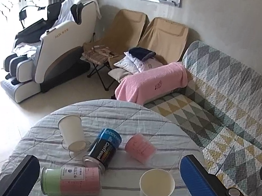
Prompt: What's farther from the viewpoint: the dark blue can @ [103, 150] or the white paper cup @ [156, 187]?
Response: the dark blue can

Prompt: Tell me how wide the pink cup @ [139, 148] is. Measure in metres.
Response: 0.072 m

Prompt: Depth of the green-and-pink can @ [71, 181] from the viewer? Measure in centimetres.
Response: 33.6 cm

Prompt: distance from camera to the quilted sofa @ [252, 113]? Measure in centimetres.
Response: 91.8 cm

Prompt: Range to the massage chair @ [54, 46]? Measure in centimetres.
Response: 167.8 cm

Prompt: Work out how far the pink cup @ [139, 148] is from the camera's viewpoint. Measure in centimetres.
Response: 42.9 cm

